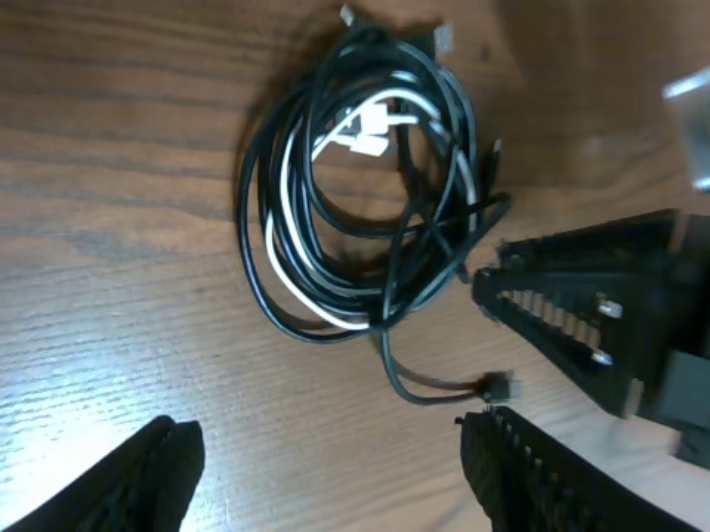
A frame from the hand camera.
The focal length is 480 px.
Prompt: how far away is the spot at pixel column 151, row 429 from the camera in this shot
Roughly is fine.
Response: 8 cm

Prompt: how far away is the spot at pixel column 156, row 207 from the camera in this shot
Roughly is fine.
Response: 19 cm

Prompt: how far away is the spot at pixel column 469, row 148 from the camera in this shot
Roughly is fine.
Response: 26 cm

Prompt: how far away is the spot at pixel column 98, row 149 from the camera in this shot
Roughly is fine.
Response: 18 cm

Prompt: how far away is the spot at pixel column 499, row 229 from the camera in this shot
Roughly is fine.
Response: 30 cm

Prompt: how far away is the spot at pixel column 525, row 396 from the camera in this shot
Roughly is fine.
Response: 34 cm

